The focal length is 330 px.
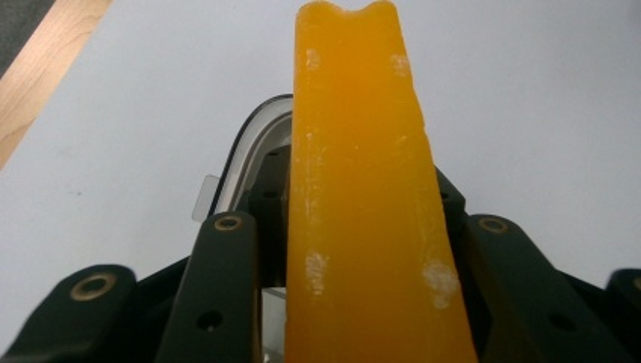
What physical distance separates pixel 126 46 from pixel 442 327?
0.260 m

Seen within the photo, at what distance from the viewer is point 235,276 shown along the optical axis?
0.061 metres

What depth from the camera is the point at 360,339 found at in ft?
0.203

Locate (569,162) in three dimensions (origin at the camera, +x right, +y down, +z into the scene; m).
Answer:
(0.152, -0.012, 0.199)

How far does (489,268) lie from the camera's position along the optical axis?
0.063 metres

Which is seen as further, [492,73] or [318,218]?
[492,73]

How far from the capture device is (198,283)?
5.9 centimetres

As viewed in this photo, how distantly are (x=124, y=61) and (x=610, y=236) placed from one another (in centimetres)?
32.8

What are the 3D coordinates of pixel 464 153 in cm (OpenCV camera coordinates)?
(8.9, -1.7, 20.2)

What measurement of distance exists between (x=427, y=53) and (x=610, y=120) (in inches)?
4.76

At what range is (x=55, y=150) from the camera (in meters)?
0.213

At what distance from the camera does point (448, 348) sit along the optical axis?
0.202 ft

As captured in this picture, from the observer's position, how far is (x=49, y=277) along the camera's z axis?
0.196 meters

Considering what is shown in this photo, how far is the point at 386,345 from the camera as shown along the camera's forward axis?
61 millimetres

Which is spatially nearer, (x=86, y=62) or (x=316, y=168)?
(x=316, y=168)

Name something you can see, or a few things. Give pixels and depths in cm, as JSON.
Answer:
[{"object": "slab", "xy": [363, 204], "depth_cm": 7.3}, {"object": "container", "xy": [241, 152], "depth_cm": 16.0}]

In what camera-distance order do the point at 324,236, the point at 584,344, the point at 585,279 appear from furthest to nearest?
the point at 585,279 → the point at 324,236 → the point at 584,344

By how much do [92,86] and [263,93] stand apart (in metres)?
0.119
